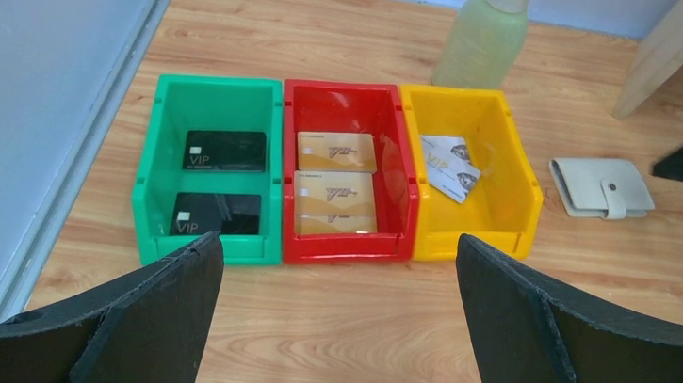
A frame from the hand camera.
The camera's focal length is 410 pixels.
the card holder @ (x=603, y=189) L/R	right
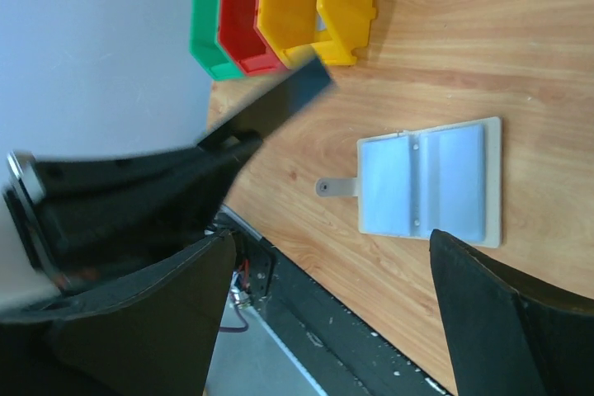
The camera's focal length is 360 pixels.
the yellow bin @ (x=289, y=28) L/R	left
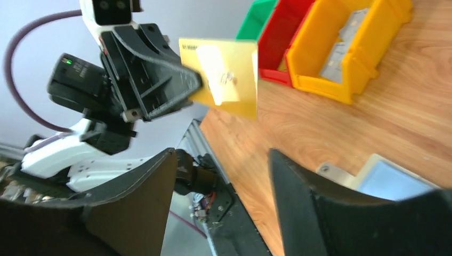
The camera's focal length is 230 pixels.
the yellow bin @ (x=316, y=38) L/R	right
